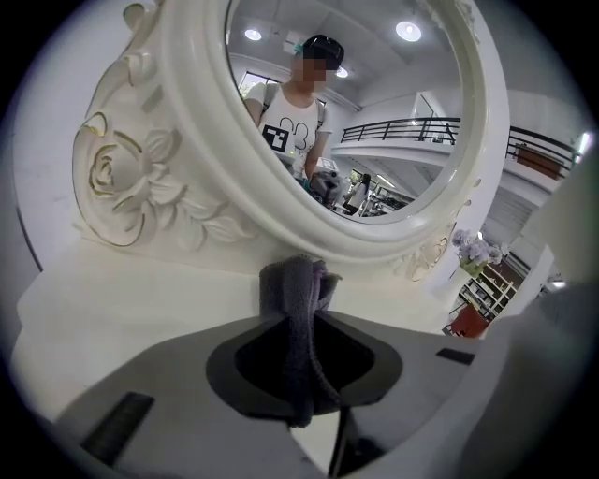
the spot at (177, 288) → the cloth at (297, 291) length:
120 mm
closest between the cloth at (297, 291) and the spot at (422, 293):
the cloth at (297, 291)
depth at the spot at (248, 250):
141 mm
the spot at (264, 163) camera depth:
92 mm
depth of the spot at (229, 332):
66 mm
